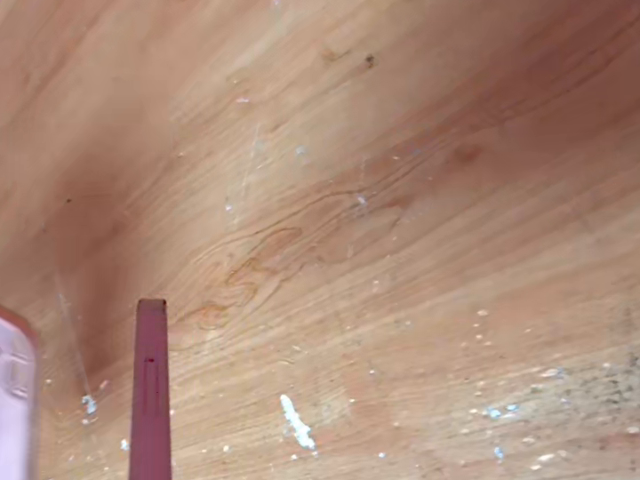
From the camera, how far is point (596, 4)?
25.5cm

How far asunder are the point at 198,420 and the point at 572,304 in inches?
7.60

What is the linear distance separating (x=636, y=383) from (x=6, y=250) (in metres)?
0.442

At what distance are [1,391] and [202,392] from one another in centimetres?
11.6

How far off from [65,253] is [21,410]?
0.187m

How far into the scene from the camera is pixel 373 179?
29.2 cm

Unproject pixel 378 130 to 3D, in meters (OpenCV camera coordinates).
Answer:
(0.021, -0.045, 0.294)

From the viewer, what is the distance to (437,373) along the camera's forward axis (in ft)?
0.872

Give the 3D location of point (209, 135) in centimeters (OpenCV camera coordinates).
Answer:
(-6.6, -5.6, 35.0)

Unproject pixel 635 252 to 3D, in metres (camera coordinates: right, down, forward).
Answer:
(0.099, 0.006, 0.238)

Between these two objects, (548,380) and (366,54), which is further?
(366,54)

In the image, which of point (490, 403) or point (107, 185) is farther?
point (107, 185)

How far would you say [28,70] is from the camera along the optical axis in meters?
0.469

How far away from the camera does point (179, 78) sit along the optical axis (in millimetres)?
368

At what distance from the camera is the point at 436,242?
0.897 feet

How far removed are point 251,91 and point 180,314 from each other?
4.87 inches

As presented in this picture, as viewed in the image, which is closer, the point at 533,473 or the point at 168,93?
the point at 533,473

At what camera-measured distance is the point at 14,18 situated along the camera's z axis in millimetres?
490

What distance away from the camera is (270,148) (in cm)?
32.5

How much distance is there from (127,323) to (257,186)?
127mm

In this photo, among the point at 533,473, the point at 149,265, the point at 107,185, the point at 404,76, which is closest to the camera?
the point at 533,473

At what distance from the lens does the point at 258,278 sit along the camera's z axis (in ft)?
1.051

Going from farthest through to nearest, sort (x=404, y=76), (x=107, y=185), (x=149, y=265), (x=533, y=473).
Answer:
(x=107, y=185), (x=149, y=265), (x=404, y=76), (x=533, y=473)
